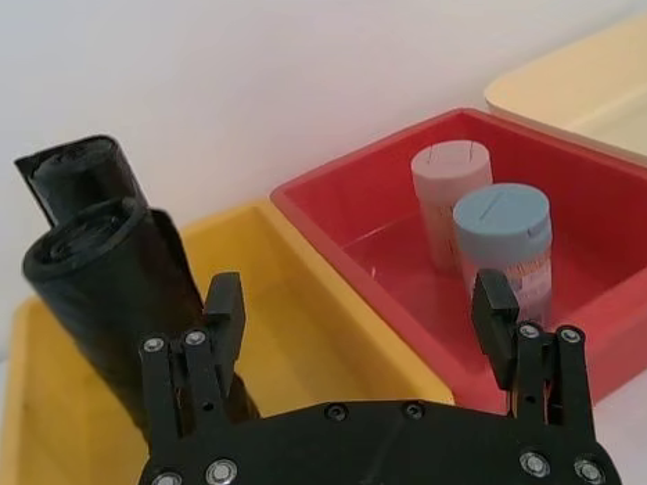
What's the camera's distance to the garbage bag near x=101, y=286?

about 18.4 cm

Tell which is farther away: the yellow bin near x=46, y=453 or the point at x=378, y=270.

the point at x=378, y=270

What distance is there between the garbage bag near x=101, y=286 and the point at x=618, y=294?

about 20.5 cm

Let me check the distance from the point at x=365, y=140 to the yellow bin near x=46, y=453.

about 35.0 cm

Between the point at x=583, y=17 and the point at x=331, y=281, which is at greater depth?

the point at x=583, y=17

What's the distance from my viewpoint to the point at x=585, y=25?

about 56.4 cm

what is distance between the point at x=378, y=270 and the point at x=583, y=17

about 38.5 cm

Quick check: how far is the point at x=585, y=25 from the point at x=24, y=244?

about 57.4 cm

